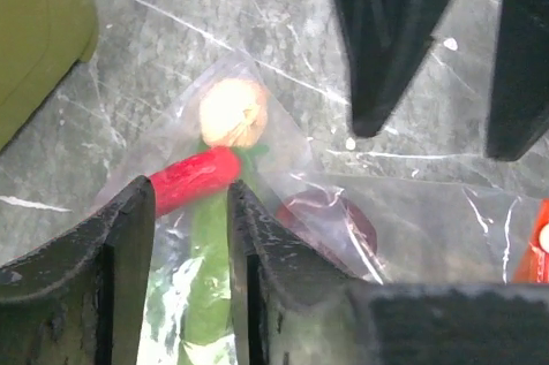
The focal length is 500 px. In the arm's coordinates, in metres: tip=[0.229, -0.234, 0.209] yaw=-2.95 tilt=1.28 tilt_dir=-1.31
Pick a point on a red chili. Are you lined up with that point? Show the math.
Red chili: at (202, 175)
Where the gripper would land, going straight down: (269, 268)
Offset right in the image ≈ -0.031 m
Offset up in the image ≈ 0.047 m
Image right, in the arm's axes = (cos(yaw), sin(yaw)) = (cos(-2.95), sin(-2.95)) = (-0.982, -0.190)
Image up, in the arm's axes = (-sin(yaw), cos(yaw)) = (0.190, -0.982)
Move = offset right × image right + offset up × image up = -0.031 × (-0.982, -0.190) + 0.047 × (0.190, -0.982) = (0.039, -0.040) m
Target = tip + move = (0.229, -0.234) + (0.039, -0.040) = (0.268, -0.274) m
Length of the move = √(0.039² + (-0.040)²) = 0.056 m
Lined up (within 0.02 m)? 0.056 ≥ 0.02, so no
